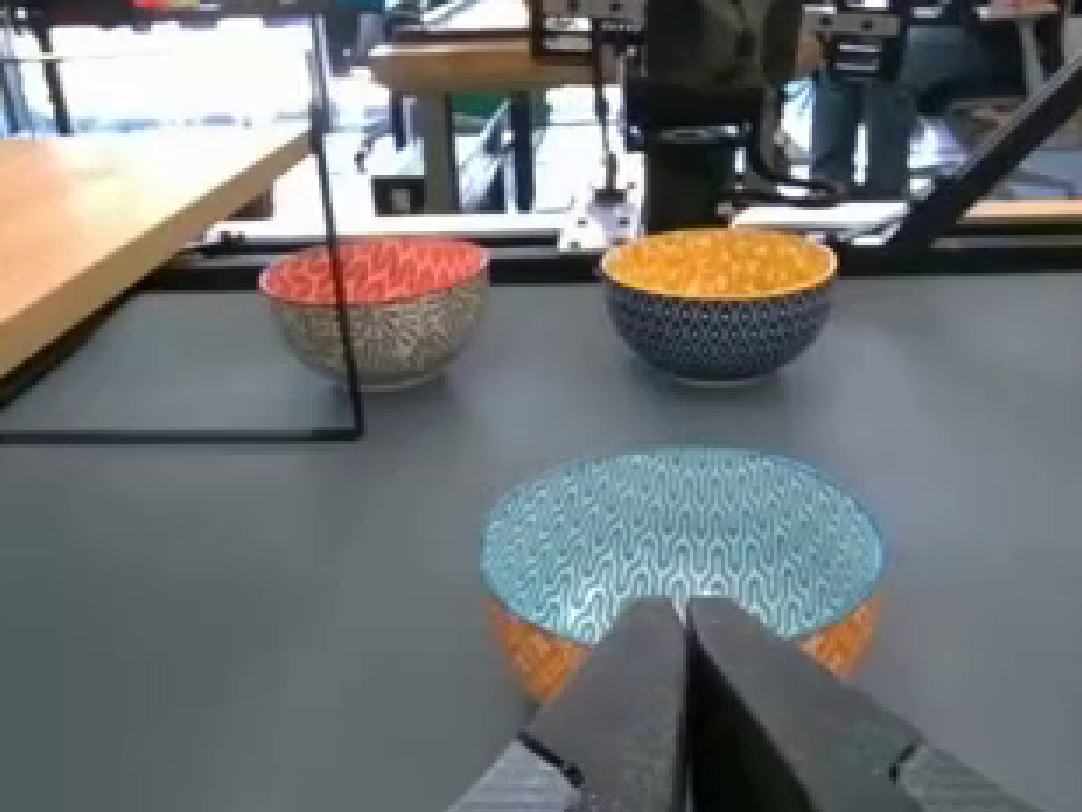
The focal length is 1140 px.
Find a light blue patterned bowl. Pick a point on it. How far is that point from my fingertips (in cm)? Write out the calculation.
Where the fingertips would meet: at (678, 649), depth ≈ 11.0 cm
Light blue patterned bowl: at (677, 526), depth ≈ 38.7 cm
Forward = object depth - fingertip depth = 38.7 - 11.0 = 27.7 cm
Right of the fingertips ≈ 2.5 cm
Down from the fingertips ≈ 0.7 cm
Total distance = √(forward² + right² + down²) = √(27.7² + 2.5² + 0.7²) = 27.8 cm
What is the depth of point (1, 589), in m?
0.45
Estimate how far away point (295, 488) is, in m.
0.52
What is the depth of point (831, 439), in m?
0.54
